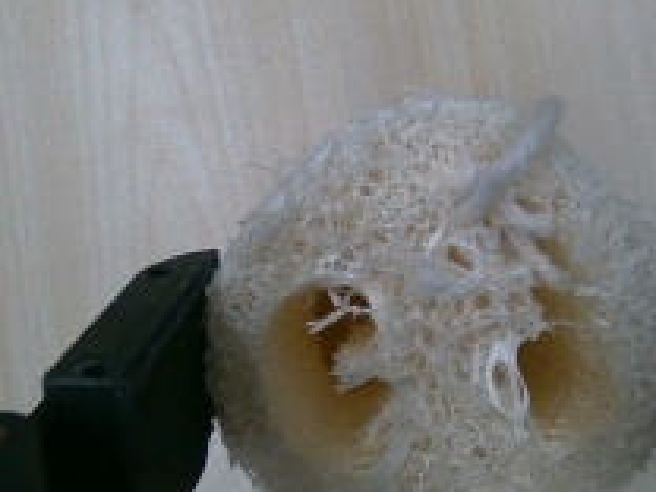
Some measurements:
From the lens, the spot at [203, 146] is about 0.175 m away.
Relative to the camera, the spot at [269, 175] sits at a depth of 0.171 m.
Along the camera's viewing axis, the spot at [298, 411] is 0.075 m out.
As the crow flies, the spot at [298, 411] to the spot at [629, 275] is 0.037 m.
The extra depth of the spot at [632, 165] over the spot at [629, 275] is 0.092 m.
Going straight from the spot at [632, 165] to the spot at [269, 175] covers 0.087 m.
